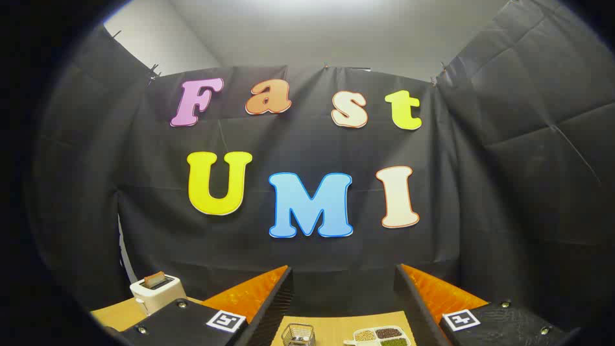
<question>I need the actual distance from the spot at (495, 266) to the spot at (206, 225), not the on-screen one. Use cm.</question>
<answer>114.2</answer>
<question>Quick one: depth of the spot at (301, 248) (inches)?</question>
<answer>30.8</answer>
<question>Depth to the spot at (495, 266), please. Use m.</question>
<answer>0.442</answer>
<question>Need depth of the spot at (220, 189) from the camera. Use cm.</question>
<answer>85.8</answer>
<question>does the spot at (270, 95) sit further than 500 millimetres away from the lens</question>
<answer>Yes.</answer>
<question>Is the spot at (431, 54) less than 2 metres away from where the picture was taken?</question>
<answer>Yes.</answer>
